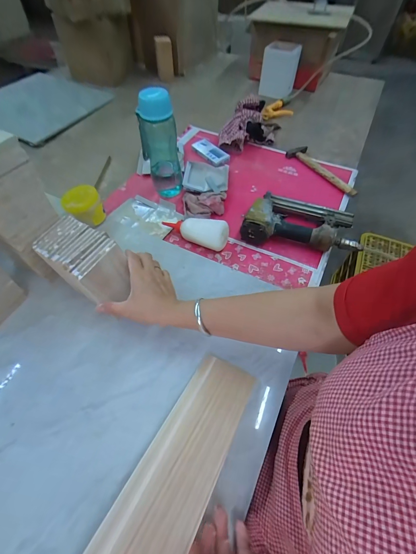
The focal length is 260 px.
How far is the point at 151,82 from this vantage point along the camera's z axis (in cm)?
118.2

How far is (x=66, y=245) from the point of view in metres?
0.437

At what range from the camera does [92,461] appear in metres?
0.354

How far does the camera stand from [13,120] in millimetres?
850

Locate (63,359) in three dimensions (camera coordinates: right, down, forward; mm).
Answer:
(-237, 136, 430)

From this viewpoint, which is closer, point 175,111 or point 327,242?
point 327,242

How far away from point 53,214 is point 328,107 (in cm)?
110.0

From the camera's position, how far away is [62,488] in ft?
1.113

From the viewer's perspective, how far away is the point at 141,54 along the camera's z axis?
114.0 cm

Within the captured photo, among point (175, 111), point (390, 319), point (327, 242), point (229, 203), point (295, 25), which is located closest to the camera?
point (390, 319)

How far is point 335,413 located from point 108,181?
74.3cm

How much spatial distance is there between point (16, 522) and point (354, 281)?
495 millimetres

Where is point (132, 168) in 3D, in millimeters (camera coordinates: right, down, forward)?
(-221, -318, 767)

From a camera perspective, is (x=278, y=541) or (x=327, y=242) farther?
(x=327, y=242)

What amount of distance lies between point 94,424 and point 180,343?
0.555ft

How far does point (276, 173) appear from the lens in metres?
0.755

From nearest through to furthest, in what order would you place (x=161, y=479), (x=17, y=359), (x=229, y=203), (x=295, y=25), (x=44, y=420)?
(x=161, y=479), (x=44, y=420), (x=17, y=359), (x=229, y=203), (x=295, y=25)

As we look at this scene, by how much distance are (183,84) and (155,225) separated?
3.228 feet

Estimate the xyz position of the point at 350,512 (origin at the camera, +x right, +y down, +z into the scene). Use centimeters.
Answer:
(9.8, 16.2, 18.0)

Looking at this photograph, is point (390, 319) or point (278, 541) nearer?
point (390, 319)

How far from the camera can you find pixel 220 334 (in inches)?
15.11

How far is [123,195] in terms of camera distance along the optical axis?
28.39 inches

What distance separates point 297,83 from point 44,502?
1.512 meters
